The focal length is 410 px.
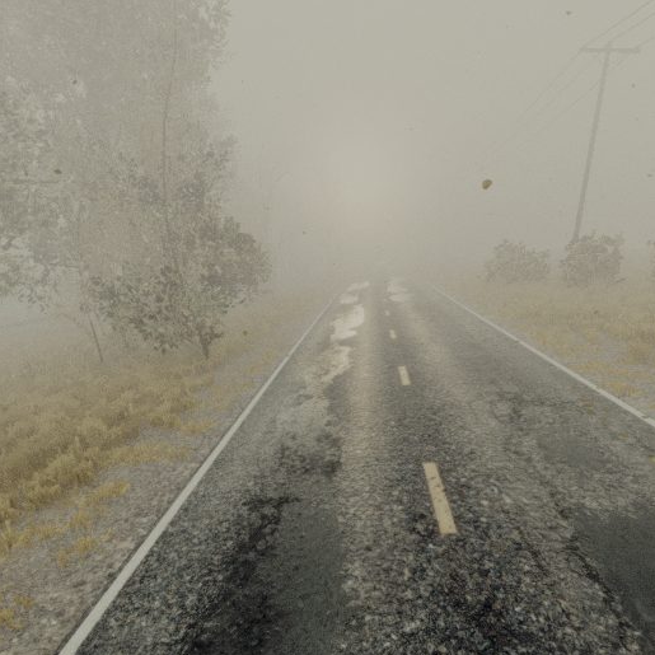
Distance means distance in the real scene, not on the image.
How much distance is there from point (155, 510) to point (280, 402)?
386 centimetres

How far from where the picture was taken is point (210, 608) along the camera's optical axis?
3770 mm

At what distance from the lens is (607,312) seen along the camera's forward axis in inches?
546

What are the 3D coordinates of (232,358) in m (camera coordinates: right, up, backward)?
(-3.63, -1.20, -15.33)

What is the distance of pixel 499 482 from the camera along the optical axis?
5.15 m

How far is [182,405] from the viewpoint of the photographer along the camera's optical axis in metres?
10.1

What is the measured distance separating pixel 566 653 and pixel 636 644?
532mm

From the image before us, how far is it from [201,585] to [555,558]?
3.52 meters

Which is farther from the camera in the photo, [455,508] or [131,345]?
[131,345]

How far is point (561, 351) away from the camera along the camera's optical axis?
35.9 ft

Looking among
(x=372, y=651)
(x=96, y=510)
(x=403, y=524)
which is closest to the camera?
(x=372, y=651)

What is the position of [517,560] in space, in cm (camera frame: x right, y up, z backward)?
(183, -227, -387)

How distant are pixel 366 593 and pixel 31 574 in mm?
4237

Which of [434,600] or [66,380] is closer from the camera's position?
[434,600]

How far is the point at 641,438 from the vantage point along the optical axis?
599 cm

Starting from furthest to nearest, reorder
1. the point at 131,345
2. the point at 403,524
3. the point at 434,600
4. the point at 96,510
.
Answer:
the point at 131,345, the point at 96,510, the point at 403,524, the point at 434,600

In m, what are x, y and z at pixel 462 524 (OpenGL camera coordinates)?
(1.49, -2.20, -4.44)

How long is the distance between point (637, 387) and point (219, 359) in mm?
12025

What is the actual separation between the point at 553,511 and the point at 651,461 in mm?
1940

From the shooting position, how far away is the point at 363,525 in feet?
15.2

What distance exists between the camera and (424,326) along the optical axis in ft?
51.1

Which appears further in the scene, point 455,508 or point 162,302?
point 162,302

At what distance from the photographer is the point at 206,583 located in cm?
410
